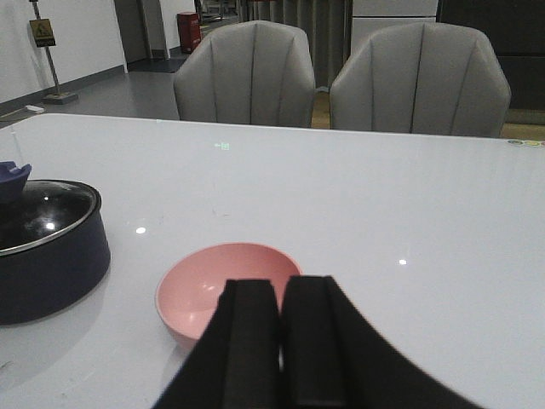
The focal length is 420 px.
Operator: Need the closer of the spot at (508, 284) and the spot at (129, 138) to the camera.
Robot: the spot at (508, 284)
Operator: Along the viewing direction, how far away is the spot at (51, 133)? Measure in inches.
Robot: around 37.9 inches
Operator: Tell me the distance from the viewpoint to the spot at (467, 354). Measure in inches.
Robot: around 14.8 inches
Operator: Which has the larger depth value, the spot at (334, 177) or the spot at (204, 46)?
Robot: the spot at (204, 46)
Operator: For the log: distance between the spot at (204, 46) and the spot at (508, 284)? Measure in inches.
Robot: around 47.9 inches
Operator: distance from camera to the spot at (433, 113)? Measure in inches.
Robot: around 48.6 inches
Operator: Compute the norm of the vector from the spot at (467, 354) to the spot at (129, 138). Measure in inches.
Robot: around 30.4 inches
